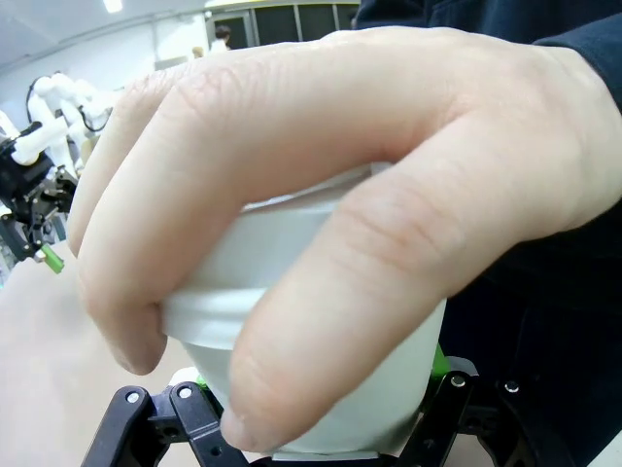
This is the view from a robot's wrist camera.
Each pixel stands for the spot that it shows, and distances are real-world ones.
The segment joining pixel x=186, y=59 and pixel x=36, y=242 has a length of 6132 mm.
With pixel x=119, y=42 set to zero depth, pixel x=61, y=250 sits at -3987 mm.
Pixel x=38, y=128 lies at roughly 300 mm from the camera.
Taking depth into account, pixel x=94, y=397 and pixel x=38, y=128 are 301 mm apart.
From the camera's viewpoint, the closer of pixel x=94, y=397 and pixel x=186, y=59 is pixel x=94, y=397.
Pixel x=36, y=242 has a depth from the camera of 342 mm.
